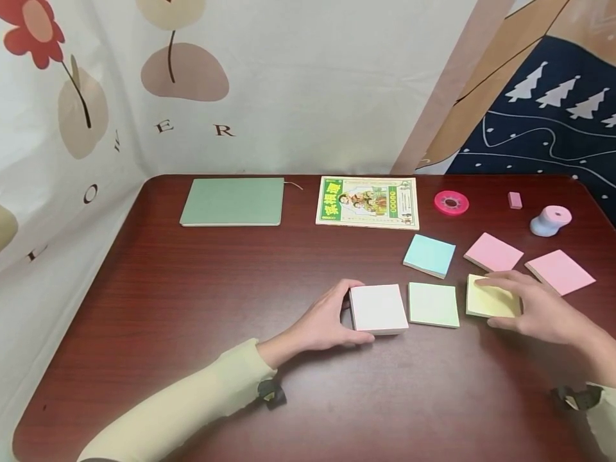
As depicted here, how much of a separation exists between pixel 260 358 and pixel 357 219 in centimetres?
35.6

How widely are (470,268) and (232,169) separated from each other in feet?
1.795

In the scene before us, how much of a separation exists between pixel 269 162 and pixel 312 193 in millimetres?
124

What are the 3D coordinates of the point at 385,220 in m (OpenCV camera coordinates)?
(0.158, -0.024, 0.618)

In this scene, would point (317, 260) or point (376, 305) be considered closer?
point (376, 305)

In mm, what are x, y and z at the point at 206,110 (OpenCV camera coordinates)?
(-190, -249, 565)

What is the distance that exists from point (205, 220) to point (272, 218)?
0.139 meters

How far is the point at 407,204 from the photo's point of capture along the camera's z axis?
2.092 feet

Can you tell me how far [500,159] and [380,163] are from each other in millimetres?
266

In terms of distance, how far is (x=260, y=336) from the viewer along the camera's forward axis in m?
0.497

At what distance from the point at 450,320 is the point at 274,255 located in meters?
0.329

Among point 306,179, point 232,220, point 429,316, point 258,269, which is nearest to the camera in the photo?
point 429,316

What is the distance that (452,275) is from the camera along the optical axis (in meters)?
0.538

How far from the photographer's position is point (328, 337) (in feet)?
1.351

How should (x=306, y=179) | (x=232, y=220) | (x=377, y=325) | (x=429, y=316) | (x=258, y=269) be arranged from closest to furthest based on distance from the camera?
(x=377, y=325) → (x=429, y=316) → (x=258, y=269) → (x=232, y=220) → (x=306, y=179)

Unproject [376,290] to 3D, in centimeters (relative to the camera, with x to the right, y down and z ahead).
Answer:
(10.7, 10.3, 47.3)

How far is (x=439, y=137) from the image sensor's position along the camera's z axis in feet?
1.989

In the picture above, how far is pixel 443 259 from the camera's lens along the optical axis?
551 mm

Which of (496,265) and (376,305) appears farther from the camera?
(496,265)

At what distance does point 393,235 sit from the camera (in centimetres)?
59.5

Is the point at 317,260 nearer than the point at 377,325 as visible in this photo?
No

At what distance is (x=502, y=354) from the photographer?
46.5 centimetres

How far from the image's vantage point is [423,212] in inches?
24.69
